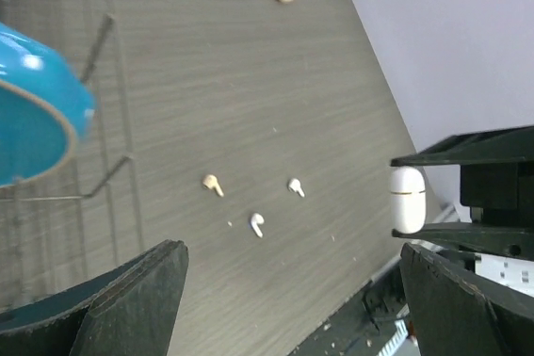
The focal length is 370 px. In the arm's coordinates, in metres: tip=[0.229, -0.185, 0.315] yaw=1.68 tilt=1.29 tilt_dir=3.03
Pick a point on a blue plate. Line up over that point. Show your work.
Blue plate: pixel (46, 107)
Spot straight below the gripper: (109, 297)
Offset right in the image ≈ -0.090 m
Offset up in the image ≈ 0.086 m
Image right, in the arm's axes = (cos(yaw), sin(yaw)) = (cos(1.68), sin(1.68)) = (-0.109, 0.994)
Image up, in the arm's axes = (-sin(yaw), cos(yaw)) = (-0.994, -0.109)
Move = offset right * image right + offset up * image up = -0.090 * (-0.109, 0.994) + 0.086 * (-0.994, -0.109) = (-0.076, -0.099) m
Goal = tip + move = (0.229, -0.185) + (-0.076, -0.099) = (0.153, -0.284) m
Distance to move = sqrt((-0.076)^2 + (-0.099)^2) = 0.125 m
Lined up before moving (within 0.02 m)? 0.125 >= 0.02, so no
